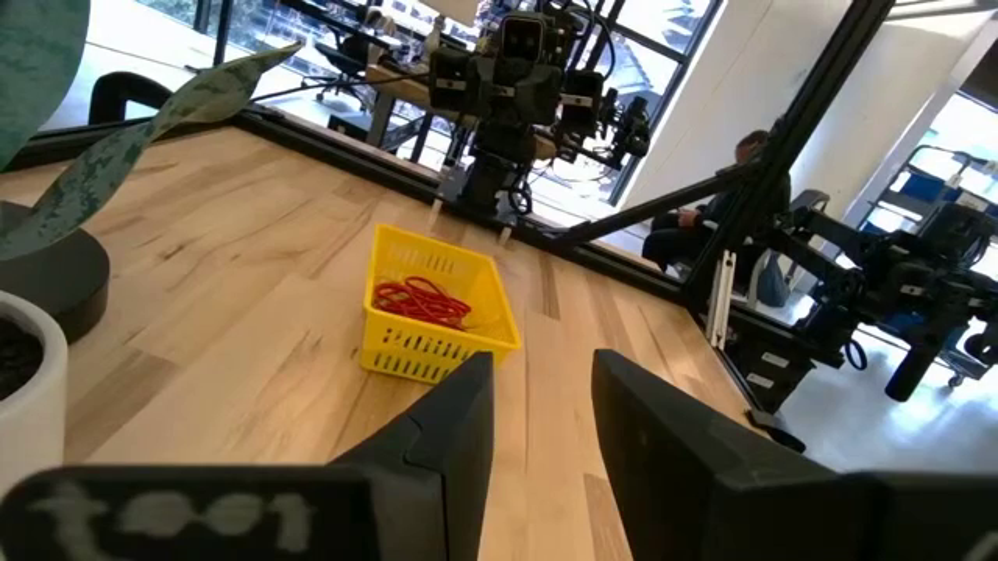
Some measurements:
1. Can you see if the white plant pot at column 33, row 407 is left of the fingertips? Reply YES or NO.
YES
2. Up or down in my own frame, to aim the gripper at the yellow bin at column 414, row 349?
Down
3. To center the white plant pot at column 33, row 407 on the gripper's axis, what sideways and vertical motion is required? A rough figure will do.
Left: 17 centimetres, down: 4 centimetres
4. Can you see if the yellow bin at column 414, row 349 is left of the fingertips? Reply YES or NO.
YES
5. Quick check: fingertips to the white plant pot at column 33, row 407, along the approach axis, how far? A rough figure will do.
Approximately 5 centimetres
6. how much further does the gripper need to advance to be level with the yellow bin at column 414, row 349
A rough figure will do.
Approximately 22 centimetres
